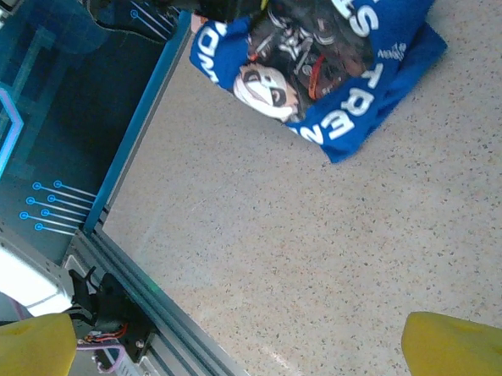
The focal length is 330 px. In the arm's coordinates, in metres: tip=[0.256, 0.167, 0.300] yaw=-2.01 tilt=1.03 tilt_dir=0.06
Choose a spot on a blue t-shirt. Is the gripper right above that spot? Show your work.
Blue t-shirt: pixel (326, 67)
Spot straight below the gripper: (431, 337)
Gap right in the image ≈ -0.035 m
Gap up in the image ≈ 0.292 m
Image right, in the arm's axes = (cos(yaw), sin(yaw)) = (cos(-2.01), sin(-2.01)) = (-0.425, -0.905)
Image up, in the arm's axes = (-sin(yaw), cos(yaw)) = (0.905, -0.425)
Move = gap right × image right + gap up × image up = -0.035 × (-0.425, -0.905) + 0.292 × (0.905, -0.425) = (0.279, -0.092) m
Target = tip + move = (0.256, 0.167) + (0.279, -0.092) = (0.535, 0.075) m
Length of the move = √(0.279² + (-0.092)²) = 0.294 m
Lined up (within 0.02 m)? 0.294 ≥ 0.02, so no
